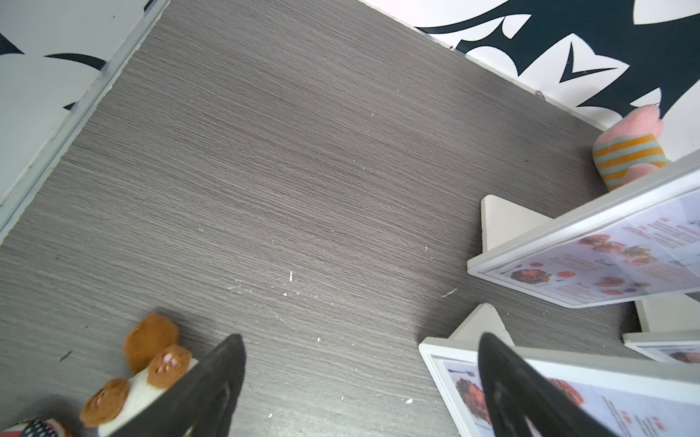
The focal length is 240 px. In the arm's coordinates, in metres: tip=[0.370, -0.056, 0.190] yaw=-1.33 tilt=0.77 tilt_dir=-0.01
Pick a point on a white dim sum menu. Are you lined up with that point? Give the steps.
White dim sum menu: pixel (638, 257)
Going straight down, the gripper lands at: (318, 307)
Error right in the picture ~ 0.255 m
Error up in the picture ~ 0.042 m
Picture right, in the arm's axes = (cos(yaw), sin(yaw)) = (cos(-1.33), sin(-1.33)) = (0.238, -0.971)
Picture up, in the arm's axes = (-sin(yaw), cos(yaw)) = (0.971, 0.238)
Move = error right * picture right + error up * picture up = 0.255 * (0.238, -0.971) + 0.042 * (0.971, 0.238) = (0.101, -0.238) m
Goal = tip + move = (0.370, -0.056) + (0.101, -0.238) = (0.471, -0.294) m
Length of the move = sqrt(0.101**2 + (-0.238)**2) = 0.259 m
Lined up (within 0.02 m)? 0.259 >= 0.02, so no
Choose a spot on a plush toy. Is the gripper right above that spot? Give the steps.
Plush toy: pixel (159, 361)
Going straight down, the gripper lands at: (318, 307)
Error right in the picture ~ -0.124 m
Error up in the picture ~ -0.031 m
Picture right, in the arm's axes = (cos(yaw), sin(yaw)) = (cos(-1.33), sin(-1.33)) = (0.238, -0.971)
Picture up, in the arm's axes = (-sin(yaw), cos(yaw)) = (0.971, 0.238)
Move = error right * picture right + error up * picture up = -0.124 * (0.238, -0.971) + (-0.031) * (0.971, 0.238) = (-0.060, 0.113) m
Goal = tip + move = (0.370, -0.056) + (-0.060, 0.113) = (0.310, 0.057) m
Length of the move = sqrt((-0.060)**2 + 0.113**2) = 0.128 m
Lined up (within 0.02 m)? 0.128 >= 0.02, so no
